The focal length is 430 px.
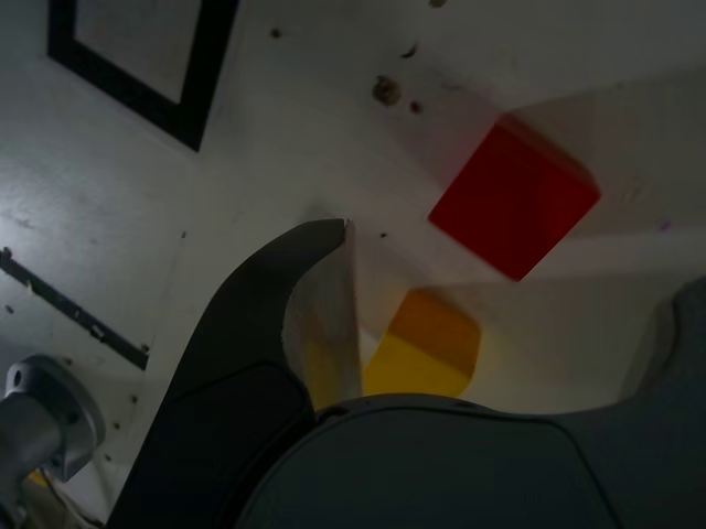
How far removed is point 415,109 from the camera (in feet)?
0.580

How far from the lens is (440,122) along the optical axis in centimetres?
17.5

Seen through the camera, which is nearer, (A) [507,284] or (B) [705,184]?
(B) [705,184]

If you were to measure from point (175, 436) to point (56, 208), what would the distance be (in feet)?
0.946

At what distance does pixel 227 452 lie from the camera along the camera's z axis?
6.1 cm

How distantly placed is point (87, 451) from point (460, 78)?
43.1cm

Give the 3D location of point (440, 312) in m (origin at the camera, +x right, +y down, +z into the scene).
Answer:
(0.043, 0.023, 0.205)

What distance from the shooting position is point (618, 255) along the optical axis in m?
0.171

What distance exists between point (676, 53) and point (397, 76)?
94 millimetres

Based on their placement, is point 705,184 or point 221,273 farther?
point 221,273

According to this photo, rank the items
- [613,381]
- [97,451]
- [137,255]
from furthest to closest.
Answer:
[97,451] → [137,255] → [613,381]

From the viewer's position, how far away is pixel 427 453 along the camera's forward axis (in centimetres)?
5.6

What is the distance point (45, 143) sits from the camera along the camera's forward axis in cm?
26.6

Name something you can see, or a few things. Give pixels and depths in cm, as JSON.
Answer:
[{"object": "red cube", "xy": [514, 198], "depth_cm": 13.9}]

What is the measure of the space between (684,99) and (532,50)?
53 millimetres

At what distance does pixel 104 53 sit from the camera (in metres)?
0.223

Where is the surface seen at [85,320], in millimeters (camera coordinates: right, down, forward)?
(-202, 42, 327)

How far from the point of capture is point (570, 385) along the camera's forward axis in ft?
0.658
